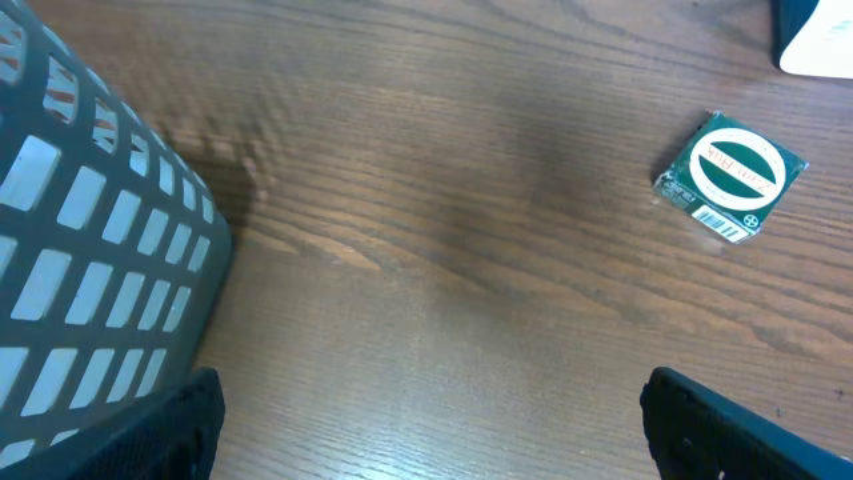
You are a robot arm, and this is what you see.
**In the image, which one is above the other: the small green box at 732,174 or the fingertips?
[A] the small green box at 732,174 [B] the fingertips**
[A]

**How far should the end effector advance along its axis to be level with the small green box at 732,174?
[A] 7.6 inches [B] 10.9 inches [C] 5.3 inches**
[A]

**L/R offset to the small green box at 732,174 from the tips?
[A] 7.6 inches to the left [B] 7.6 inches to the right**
[B]

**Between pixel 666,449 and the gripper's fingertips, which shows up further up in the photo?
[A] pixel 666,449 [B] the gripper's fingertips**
[B]

